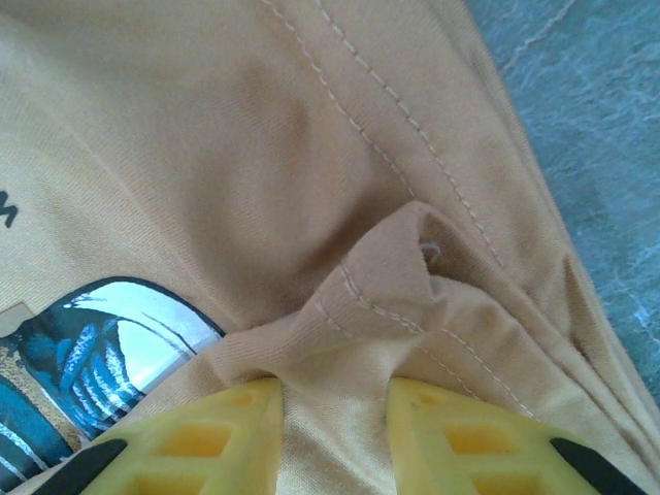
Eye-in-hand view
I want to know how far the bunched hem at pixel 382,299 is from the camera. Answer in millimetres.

The depth is 73 mm.

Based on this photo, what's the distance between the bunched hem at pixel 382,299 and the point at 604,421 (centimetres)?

approx 5.9 cm

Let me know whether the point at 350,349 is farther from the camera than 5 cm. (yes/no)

yes

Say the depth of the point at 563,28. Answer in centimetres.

Estimated at 6.2 cm.

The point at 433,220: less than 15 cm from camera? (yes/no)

yes

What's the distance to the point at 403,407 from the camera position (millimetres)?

76 mm.

